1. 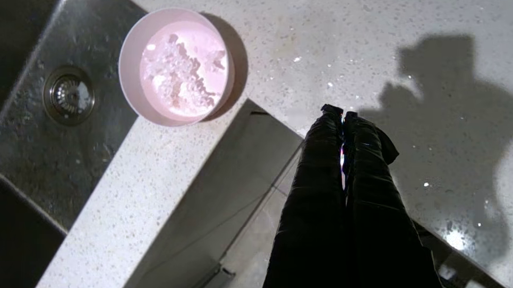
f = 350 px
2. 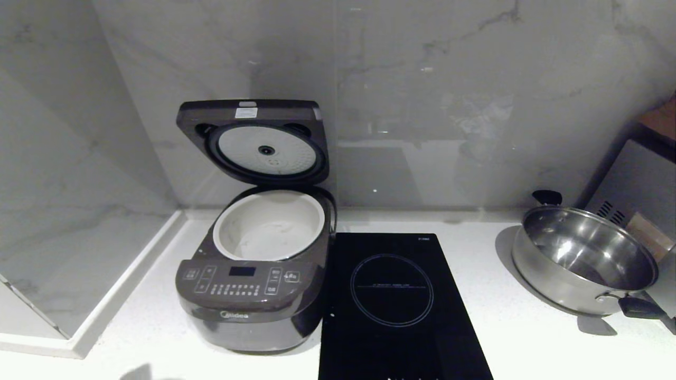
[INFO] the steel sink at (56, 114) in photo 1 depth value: 68 centimetres
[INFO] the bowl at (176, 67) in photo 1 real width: 12 centimetres
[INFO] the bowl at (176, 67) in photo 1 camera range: 37 centimetres
